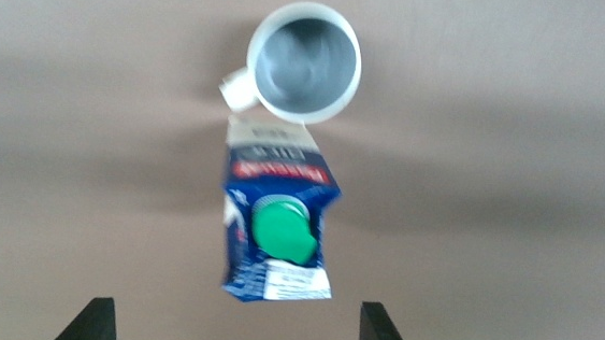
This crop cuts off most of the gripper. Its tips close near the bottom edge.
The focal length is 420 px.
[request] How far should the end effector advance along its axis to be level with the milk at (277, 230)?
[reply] Approximately 2.6 inches.
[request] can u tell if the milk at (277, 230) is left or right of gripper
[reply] Right.
